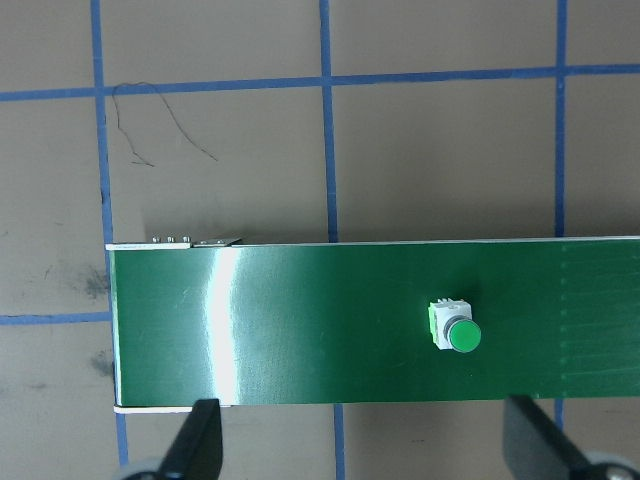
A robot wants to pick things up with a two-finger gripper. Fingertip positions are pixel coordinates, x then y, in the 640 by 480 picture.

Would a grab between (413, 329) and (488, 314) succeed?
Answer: Yes

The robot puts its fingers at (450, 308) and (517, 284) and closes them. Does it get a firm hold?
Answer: No

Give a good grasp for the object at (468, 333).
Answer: [[421, 328], [481, 318]]

